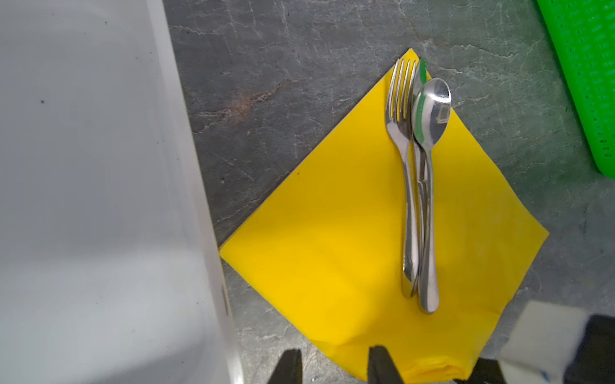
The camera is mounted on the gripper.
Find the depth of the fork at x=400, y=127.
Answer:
about 0.219 meters
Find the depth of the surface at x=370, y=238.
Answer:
about 0.210 meters
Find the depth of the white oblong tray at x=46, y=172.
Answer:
about 0.164 meters
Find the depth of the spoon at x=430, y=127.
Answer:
about 0.219 meters
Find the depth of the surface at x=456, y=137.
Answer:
about 0.234 meters
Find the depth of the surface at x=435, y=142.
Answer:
about 0.223 meters
